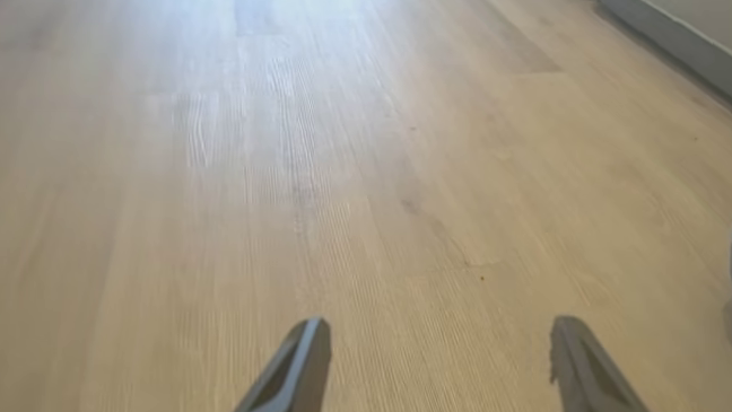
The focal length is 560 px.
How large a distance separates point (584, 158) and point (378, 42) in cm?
66.9

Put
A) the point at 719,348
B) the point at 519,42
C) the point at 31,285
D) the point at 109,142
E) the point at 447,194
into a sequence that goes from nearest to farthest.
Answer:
the point at 719,348 < the point at 31,285 < the point at 447,194 < the point at 109,142 < the point at 519,42

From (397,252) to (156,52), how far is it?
2.920ft

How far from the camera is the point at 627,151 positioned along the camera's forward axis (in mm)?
1003

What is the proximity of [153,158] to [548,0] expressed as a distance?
1289mm

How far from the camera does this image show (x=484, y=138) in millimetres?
1057

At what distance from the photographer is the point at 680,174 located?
3.084 ft

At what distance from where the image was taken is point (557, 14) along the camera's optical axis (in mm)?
1620

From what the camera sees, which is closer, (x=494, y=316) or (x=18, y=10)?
(x=494, y=316)

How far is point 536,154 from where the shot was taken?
100.4 centimetres

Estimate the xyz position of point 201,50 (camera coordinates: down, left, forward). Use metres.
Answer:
(-0.359, 0.377, 1.404)

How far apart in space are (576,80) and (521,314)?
2.547 feet

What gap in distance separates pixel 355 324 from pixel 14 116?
847 mm

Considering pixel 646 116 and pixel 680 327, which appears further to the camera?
pixel 646 116

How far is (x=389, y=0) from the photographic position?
1.708 m

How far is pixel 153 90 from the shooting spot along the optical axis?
1.236 metres

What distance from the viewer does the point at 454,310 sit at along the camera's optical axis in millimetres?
698

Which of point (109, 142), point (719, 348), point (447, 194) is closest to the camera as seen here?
point (719, 348)

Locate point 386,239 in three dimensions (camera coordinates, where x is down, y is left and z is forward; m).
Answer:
(0.051, -0.030, 0.820)

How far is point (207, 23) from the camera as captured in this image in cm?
155.2

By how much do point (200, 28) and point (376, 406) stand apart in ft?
3.963

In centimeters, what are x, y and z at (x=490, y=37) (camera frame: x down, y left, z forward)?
(-44.3, -32.8, 147.4)

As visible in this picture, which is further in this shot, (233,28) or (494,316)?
(233,28)
